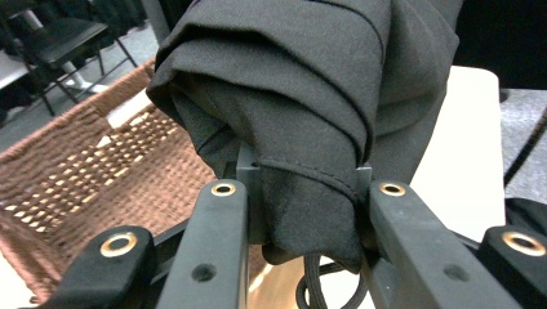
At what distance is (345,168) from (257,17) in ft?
0.160

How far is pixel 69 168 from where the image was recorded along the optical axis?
0.340m

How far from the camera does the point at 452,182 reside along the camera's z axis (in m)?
0.335

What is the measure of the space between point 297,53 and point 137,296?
0.220 feet

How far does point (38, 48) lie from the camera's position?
132.3 centimetres

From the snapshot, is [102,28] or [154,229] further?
[102,28]

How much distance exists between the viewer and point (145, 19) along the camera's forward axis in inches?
85.20

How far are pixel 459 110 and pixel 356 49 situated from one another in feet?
1.384

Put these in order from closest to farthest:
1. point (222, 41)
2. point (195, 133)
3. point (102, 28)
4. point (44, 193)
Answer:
point (222, 41), point (195, 133), point (44, 193), point (102, 28)

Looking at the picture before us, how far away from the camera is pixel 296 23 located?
0.077 metres

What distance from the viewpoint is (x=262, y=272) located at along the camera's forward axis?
0.950ft

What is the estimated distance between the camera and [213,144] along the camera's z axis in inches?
4.74

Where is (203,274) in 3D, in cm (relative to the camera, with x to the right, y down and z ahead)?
(-1.3, 2.2, 5.2)

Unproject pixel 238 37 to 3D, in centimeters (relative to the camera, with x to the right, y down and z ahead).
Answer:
(-1.1, -3.5, 8.3)

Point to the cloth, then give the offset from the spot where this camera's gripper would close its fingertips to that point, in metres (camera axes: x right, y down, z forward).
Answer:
(303, 97), offset (-0.002, -0.018, -0.036)

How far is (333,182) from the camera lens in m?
0.076

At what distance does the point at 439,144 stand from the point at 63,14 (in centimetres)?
199.4

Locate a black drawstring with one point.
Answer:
[315,283]

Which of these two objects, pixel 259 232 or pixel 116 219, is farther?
pixel 116 219
